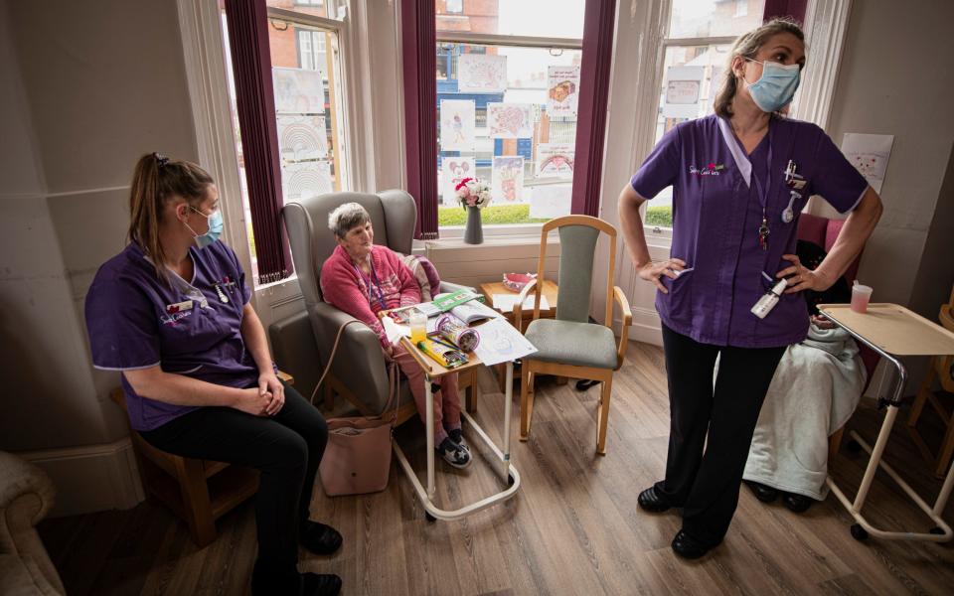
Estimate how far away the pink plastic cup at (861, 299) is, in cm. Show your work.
Edge pixels: (863, 284), (855, 311)
Physical span: about 10.7 cm
Span in the image = sqrt((863 - 855)^2 + (311 - 284)^2) = 28 px
Focal length: about 520 px
Depth = focal length * physical span / span in the image = 520 * 10.7 / 28 = 198.7 cm
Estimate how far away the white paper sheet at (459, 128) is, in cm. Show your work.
Edge pixels: (457, 99), (457, 151)
Physical span: about 32.7 cm
Span in the image = 151 - 99 = 52 px
Depth = focal length * physical span / span in the image = 520 * 32.7 / 52 = 327.0 cm
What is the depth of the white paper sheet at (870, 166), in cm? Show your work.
Edge pixels: (877, 134), (877, 192)
Physical span: about 29.9 cm
Span in the image = 192 - 134 = 58 px
Depth = focal length * physical span / span in the image = 520 * 29.9 / 58 = 268.1 cm
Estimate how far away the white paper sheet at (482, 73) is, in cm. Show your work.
Edge pixels: (457, 73), (507, 73)
Physical span: about 30.7 cm
Span in the image = 507 - 457 = 50 px
Depth = focal length * physical span / span in the image = 520 * 30.7 / 50 = 319.3 cm
